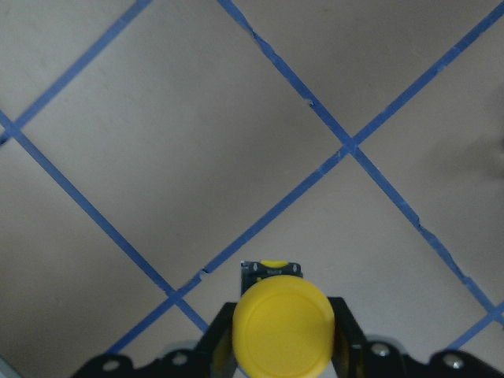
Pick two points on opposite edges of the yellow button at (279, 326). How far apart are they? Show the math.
Physical size ≈ 3.8 cm
Endpoints: (233, 326), (334, 326)
Size in pixels = 334 − 233 = 101 px
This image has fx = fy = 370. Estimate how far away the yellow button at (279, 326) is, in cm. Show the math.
Distance = focal length × physical size ÷ size in pixels = 370 × 3.8 ÷ 101 = 13.9 cm
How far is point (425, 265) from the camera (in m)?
0.382
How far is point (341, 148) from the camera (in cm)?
36.7
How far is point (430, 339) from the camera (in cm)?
39.3
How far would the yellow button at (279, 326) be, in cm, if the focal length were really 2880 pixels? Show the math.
Distance = focal length × physical size ÷ size in pixels = 2880 × 3.8 ÷ 101 = 108.4 cm
